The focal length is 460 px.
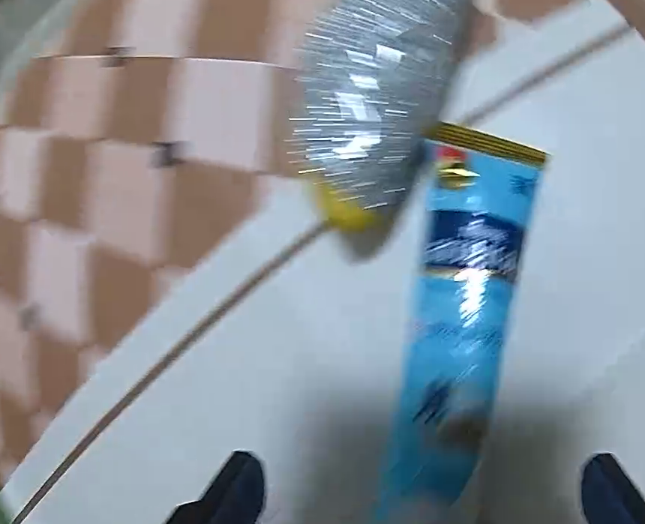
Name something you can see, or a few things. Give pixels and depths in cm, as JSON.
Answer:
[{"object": "blue wrapper", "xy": [466, 350], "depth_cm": 13.8}, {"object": "silver pouch", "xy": [384, 80], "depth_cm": 14.5}]

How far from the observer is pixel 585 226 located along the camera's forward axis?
14.5 cm

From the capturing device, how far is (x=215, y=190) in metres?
0.186

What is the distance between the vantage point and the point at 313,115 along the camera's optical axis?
153mm

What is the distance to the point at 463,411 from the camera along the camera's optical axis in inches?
5.37

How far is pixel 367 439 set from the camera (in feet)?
0.524

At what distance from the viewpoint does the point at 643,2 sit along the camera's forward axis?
14.3 centimetres

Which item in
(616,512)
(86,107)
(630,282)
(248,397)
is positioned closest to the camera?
(616,512)

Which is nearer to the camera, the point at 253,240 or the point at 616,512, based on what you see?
the point at 616,512

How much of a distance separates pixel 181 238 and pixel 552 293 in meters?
0.146

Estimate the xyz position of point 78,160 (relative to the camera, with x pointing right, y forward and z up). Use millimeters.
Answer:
(-128, 212, 56)

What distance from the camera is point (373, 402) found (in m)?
0.160

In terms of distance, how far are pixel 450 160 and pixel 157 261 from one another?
4.93 inches

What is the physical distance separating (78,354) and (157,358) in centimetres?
5.2

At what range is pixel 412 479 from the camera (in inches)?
5.47

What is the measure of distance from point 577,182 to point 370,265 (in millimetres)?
81

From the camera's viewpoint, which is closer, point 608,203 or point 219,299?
point 608,203

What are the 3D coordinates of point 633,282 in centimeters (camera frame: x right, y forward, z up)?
(10.9, 13.8, -0.4)
